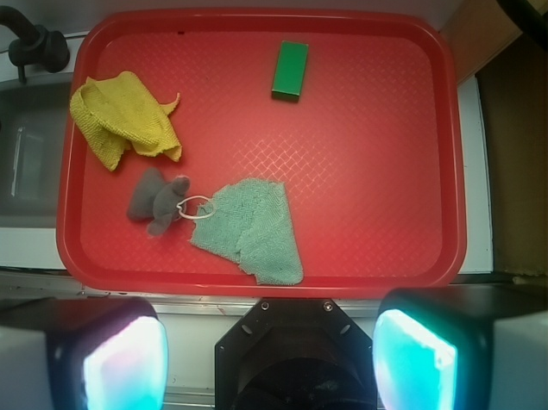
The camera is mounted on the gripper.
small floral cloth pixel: no small floral cloth in this image
animal in frame: yes
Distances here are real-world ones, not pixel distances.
Distance (the spot at pixel column 198, row 304, the spot at pixel column 286, row 41): 11.4 inches
yellow cloth pixel: column 123, row 120
the spot at pixel column 343, row 44 depth (from camera): 12.3 inches
